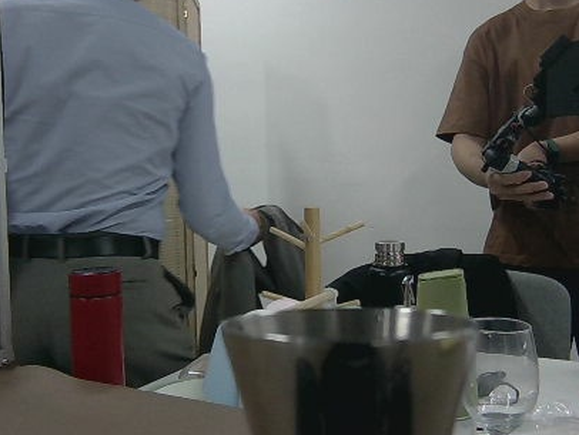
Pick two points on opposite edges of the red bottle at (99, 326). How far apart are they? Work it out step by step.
Actual span: about 6.2 cm
Edges: (71, 328), (123, 326)
Span in the image = sqrt((123 - 71)^2 + (328 - 326)^2) = 52 px
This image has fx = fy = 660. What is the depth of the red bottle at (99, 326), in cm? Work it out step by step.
Depth = focal length * actual span / span in the image = 660 * 6.2 / 52 = 78.7 cm
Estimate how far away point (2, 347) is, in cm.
82.0
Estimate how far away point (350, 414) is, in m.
0.136
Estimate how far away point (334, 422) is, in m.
0.137
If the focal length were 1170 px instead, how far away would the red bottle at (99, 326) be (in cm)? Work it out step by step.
Depth = focal length * actual span / span in the image = 1170 * 6.2 / 52 = 139.5 cm
